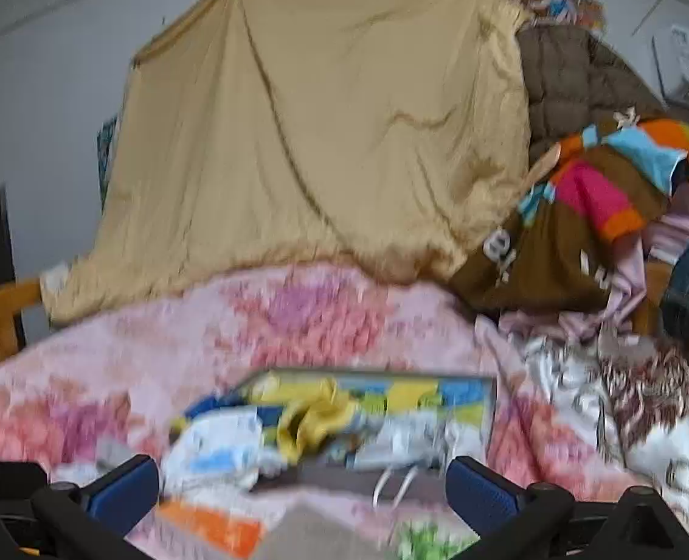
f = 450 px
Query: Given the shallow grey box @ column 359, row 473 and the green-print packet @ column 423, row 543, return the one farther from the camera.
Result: The shallow grey box is deeper.
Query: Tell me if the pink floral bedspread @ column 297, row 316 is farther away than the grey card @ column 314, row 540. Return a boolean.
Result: True
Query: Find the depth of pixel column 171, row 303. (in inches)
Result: Maybe 35.4 inches.
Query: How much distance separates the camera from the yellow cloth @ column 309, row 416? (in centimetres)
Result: Around 39.4 centimetres.
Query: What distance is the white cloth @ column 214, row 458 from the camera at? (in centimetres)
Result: The white cloth @ column 214, row 458 sits about 37.9 centimetres away.
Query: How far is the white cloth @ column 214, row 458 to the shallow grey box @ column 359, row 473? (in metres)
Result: approx 0.134 metres
